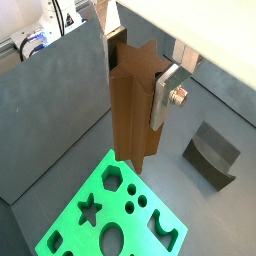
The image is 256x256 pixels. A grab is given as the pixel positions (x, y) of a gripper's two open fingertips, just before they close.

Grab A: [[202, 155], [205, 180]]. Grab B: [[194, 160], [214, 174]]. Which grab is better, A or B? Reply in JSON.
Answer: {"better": "A", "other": "too_narrow"}

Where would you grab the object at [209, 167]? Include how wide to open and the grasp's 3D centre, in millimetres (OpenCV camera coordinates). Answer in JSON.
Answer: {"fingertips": [[193, 168], [202, 150]], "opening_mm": 53, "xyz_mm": [201, 62, 429]}

